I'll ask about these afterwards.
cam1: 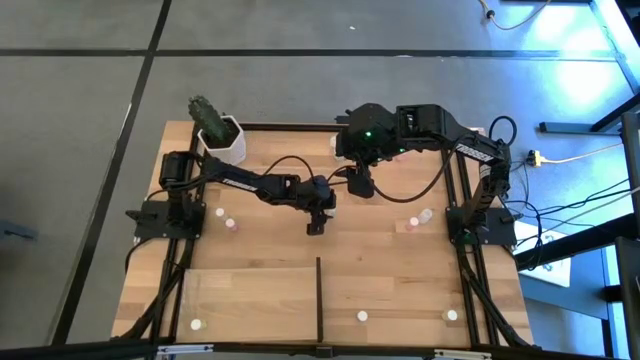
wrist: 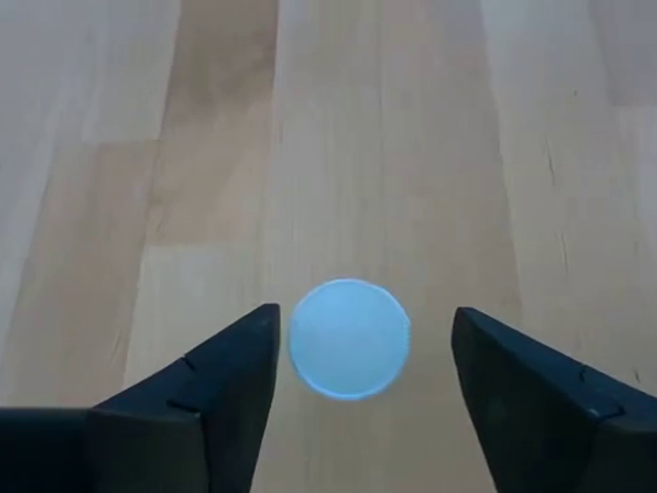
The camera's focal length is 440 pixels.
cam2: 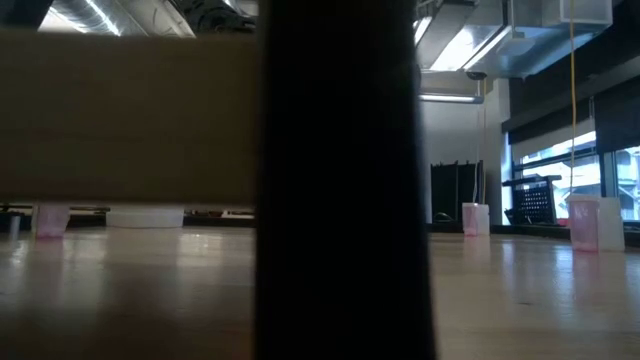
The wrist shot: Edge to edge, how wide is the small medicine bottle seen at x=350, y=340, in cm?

2.6 centimeters

